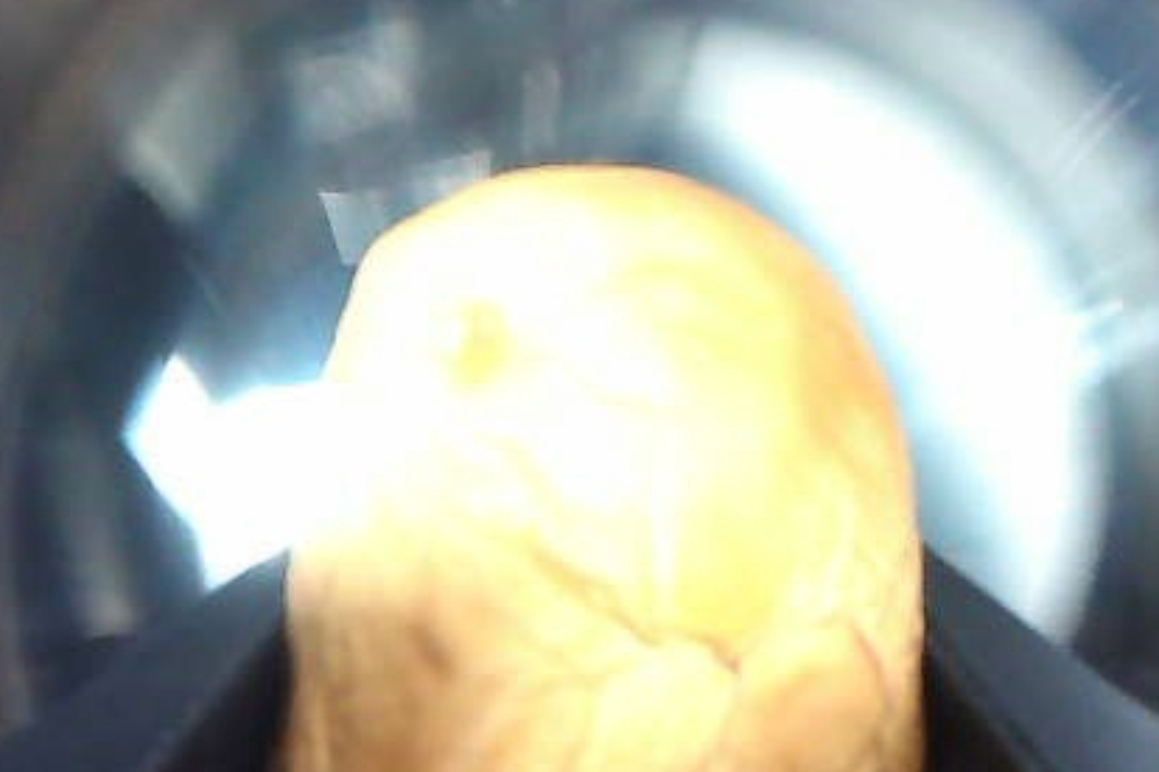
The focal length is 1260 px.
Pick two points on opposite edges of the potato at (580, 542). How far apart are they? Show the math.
Actual size ~ 4.5 cm
Endpoints: (300, 542), (919, 542)
Apparent size = 919 - 300 = 619 px
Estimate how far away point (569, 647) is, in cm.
7.9
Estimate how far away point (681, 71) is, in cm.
17.1
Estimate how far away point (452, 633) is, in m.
0.08
